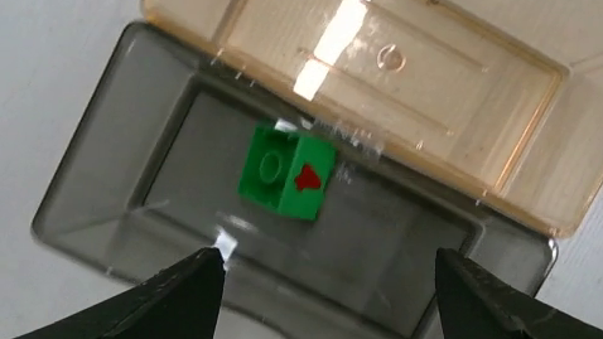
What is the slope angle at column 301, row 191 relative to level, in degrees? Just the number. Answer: 50
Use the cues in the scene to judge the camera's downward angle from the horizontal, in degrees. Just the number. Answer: 87
